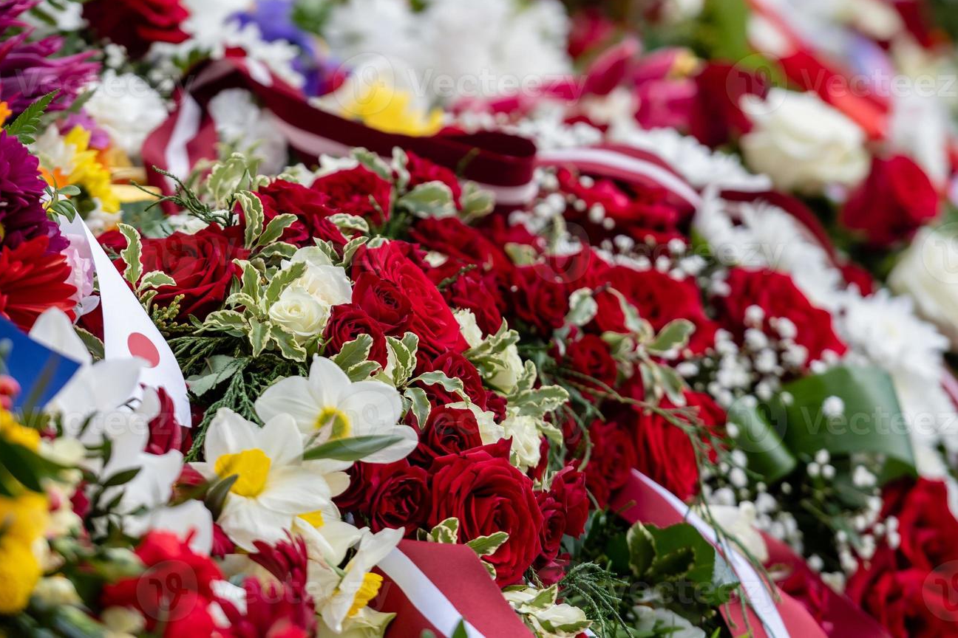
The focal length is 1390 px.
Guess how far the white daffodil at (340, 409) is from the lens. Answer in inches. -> 25.9 inches
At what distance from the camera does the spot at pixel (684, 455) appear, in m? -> 0.835 metres
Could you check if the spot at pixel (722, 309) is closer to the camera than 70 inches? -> yes
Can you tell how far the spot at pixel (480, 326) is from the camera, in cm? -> 76.9 centimetres
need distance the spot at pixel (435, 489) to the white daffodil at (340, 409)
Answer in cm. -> 6.3 centimetres
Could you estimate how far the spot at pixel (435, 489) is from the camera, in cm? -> 67.4 centimetres
